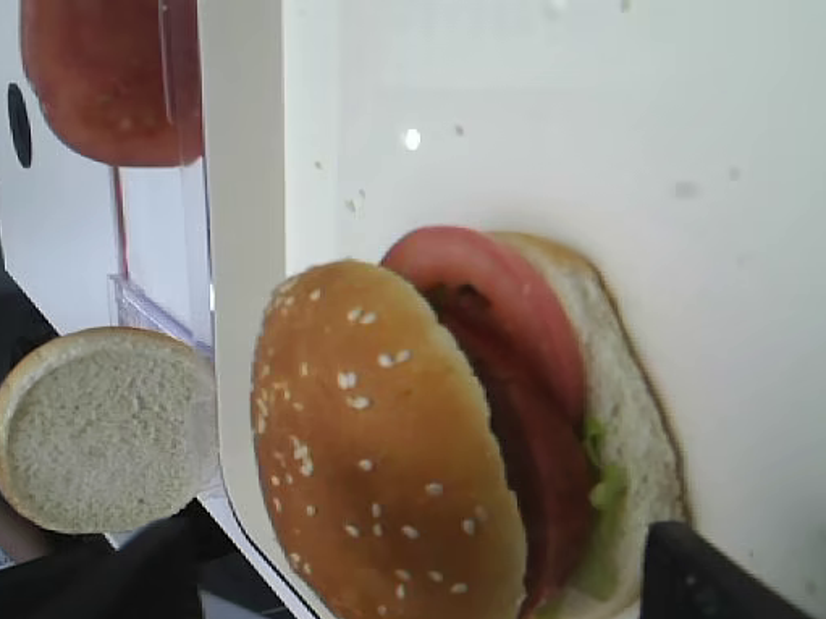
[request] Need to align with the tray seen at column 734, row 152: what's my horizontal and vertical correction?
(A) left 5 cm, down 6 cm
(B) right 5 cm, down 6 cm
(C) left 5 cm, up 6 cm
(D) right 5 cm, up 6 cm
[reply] D
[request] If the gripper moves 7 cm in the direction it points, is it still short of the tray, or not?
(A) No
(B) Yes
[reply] A
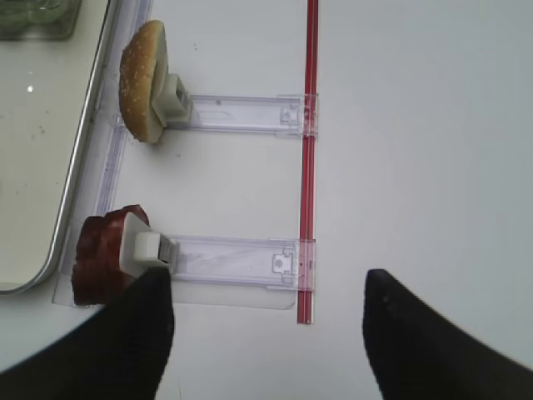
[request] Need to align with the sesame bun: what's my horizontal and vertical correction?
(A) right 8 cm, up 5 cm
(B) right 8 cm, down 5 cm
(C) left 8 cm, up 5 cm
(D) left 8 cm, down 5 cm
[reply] C
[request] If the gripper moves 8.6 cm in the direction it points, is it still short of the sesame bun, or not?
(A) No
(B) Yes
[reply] B
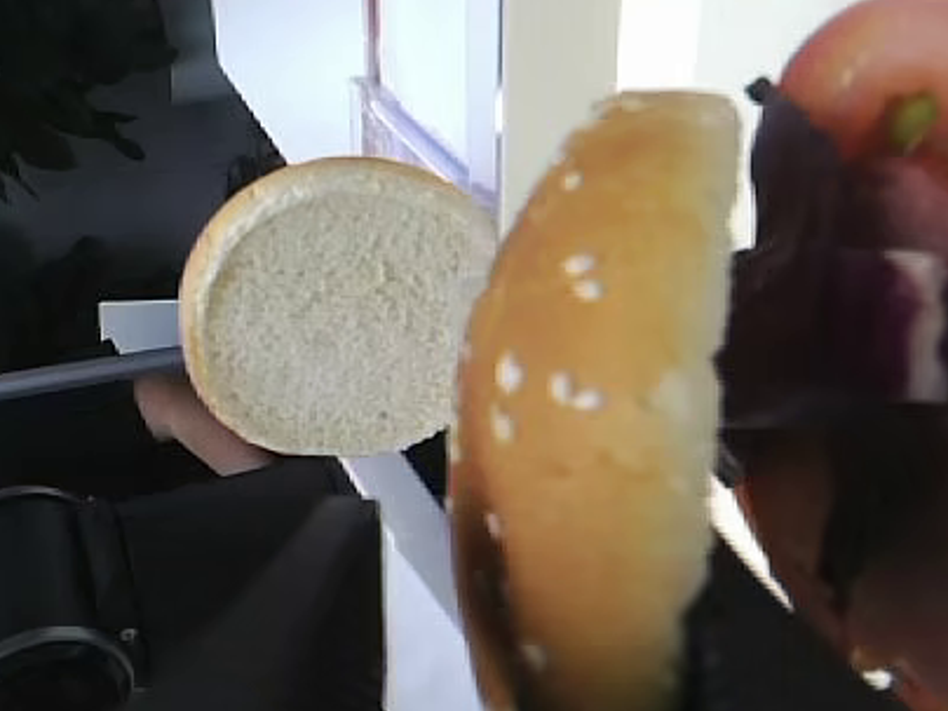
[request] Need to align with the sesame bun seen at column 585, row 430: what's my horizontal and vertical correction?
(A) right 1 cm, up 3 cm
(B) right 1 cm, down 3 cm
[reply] A
